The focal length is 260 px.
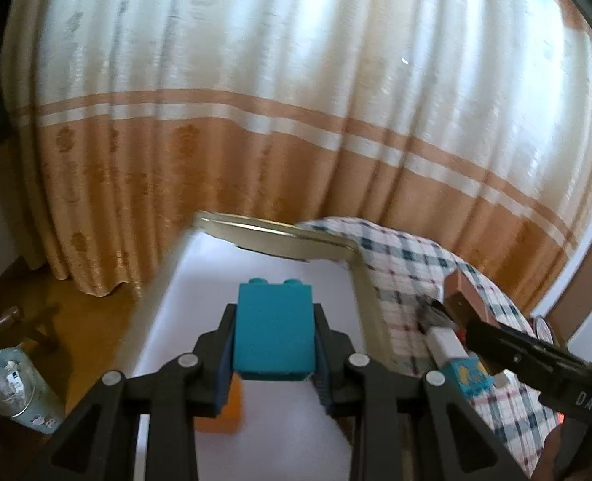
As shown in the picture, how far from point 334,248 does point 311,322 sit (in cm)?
22.2

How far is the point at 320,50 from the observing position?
0.395m

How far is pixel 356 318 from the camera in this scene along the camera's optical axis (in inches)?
9.98

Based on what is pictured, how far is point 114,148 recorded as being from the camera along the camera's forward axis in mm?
460

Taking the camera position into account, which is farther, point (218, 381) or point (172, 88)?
point (172, 88)

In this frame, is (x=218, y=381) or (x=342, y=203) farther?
(x=342, y=203)

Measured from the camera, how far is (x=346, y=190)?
20.13 inches

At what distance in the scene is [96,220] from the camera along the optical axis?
0.619m

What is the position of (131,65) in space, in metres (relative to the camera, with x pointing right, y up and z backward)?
(-0.340, 0.384, -0.373)

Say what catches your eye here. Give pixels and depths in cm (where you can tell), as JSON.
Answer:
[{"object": "orange block", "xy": [226, 411]}, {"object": "shallow tray", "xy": [179, 279], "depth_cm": 23.7}, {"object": "teal toy brick", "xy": [274, 330], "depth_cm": 9.4}]

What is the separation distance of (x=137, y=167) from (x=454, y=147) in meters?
0.705

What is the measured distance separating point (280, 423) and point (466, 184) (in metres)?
0.517

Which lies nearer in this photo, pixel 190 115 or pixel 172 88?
pixel 172 88

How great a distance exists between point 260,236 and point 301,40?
40.9cm

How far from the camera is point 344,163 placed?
48.8 centimetres

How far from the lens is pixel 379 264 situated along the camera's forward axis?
0.382 metres

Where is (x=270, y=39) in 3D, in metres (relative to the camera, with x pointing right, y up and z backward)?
(-0.033, 0.341, -0.336)

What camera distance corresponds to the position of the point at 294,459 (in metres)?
0.132
